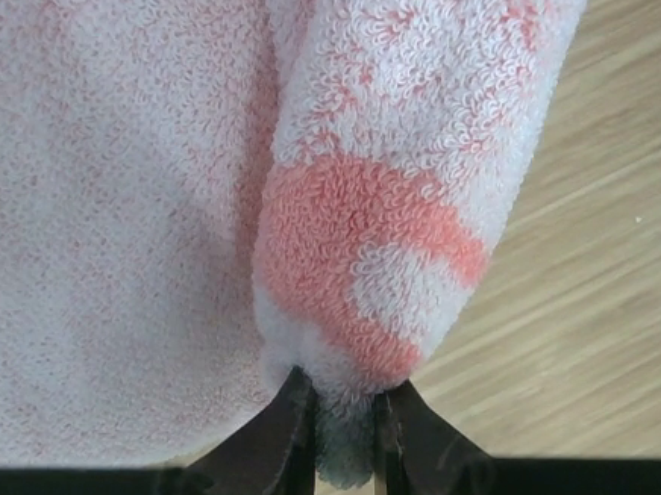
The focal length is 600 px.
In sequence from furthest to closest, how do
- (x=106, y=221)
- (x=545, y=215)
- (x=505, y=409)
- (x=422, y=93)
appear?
(x=505, y=409) → (x=545, y=215) → (x=106, y=221) → (x=422, y=93)

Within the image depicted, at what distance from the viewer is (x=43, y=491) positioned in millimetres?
34

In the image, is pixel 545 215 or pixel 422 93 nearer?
pixel 422 93

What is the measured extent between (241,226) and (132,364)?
0.045m

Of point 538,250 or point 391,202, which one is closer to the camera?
point 391,202

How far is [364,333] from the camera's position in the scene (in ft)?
0.366

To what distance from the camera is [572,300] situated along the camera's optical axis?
0.621ft

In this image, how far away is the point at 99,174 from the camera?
12.5 cm

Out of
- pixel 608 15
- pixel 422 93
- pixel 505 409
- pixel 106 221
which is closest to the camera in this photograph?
pixel 422 93

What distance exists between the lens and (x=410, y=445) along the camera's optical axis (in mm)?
85

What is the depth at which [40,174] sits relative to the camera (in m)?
0.123

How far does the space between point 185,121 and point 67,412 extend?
0.255 feet

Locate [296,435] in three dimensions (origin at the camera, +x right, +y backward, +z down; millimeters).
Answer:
(-5, -91, 29)

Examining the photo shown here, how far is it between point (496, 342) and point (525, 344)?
11mm

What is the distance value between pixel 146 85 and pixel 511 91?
6.9cm

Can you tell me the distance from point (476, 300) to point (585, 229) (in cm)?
4.0

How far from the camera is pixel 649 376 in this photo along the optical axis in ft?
0.707

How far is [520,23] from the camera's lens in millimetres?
100

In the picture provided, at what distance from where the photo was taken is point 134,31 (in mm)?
117

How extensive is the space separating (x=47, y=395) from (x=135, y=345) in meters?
0.025

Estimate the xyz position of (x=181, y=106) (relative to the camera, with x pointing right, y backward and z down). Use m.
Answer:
(-0.030, -0.122, -0.028)

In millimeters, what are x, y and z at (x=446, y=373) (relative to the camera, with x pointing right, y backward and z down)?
(38, -190, 41)

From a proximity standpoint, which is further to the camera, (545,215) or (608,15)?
(545,215)
